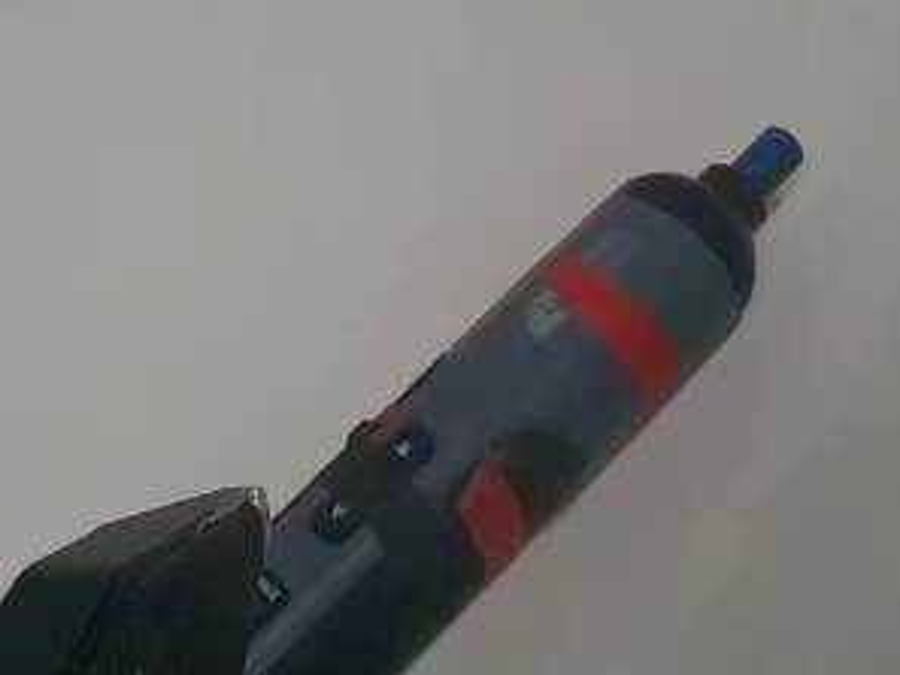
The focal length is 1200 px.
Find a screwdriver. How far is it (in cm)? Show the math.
Position in the image: (525, 416)
Endpoints: (402, 397), (540, 529)
Span in the image = √((540 − 402)² + (529 − 397)²) = 191 px
Actual span ≈ 3.2 cm
Depth = focal length × actual span ÷ span in the image = 1200 × 3.2 ÷ 191 = 20.1 cm
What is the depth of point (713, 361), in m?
0.234
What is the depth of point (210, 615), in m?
0.088
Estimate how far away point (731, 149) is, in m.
0.256
